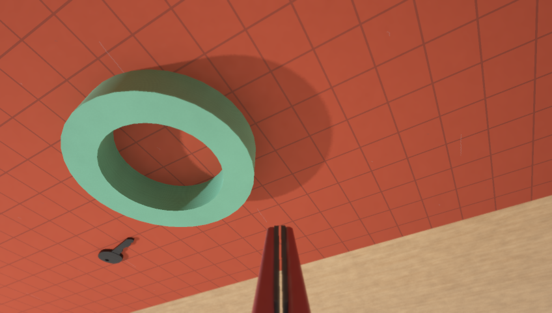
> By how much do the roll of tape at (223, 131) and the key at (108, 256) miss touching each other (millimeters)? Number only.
66
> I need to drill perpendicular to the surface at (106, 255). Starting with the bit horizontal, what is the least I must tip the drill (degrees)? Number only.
89
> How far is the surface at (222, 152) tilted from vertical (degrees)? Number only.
90
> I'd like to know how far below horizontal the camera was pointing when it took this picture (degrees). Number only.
48
